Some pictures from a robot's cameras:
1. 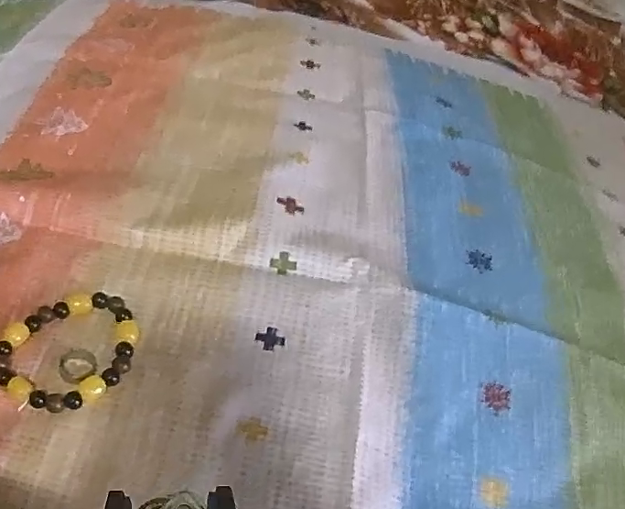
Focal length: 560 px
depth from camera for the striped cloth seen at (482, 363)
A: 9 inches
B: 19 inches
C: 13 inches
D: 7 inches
C
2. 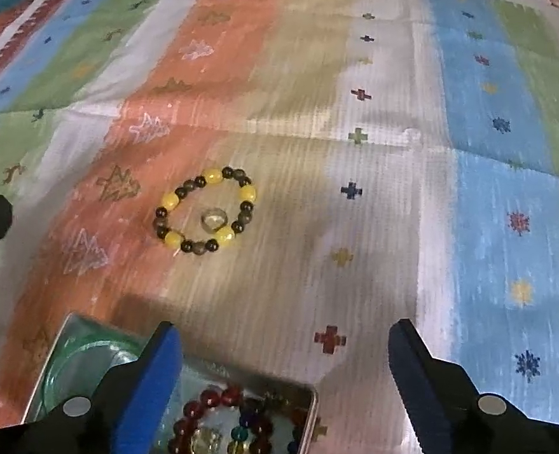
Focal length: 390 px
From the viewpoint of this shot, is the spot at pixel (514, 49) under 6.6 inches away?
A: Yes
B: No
B
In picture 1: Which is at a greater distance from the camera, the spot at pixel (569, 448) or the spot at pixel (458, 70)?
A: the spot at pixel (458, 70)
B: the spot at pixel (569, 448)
A
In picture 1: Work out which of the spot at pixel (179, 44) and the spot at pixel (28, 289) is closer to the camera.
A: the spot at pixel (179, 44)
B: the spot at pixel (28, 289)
B
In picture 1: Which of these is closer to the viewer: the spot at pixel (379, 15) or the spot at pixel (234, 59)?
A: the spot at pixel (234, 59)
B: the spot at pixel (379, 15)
A
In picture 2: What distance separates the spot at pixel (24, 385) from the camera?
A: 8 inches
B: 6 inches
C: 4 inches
A
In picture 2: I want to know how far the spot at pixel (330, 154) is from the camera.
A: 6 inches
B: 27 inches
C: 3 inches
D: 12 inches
D
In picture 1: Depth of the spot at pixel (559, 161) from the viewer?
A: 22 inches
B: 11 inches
A
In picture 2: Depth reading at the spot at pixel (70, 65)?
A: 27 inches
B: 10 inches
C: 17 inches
C
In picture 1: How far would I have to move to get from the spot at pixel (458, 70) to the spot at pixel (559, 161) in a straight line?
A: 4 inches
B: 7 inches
B
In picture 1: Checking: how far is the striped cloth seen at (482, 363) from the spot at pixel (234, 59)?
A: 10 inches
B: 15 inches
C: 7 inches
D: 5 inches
B
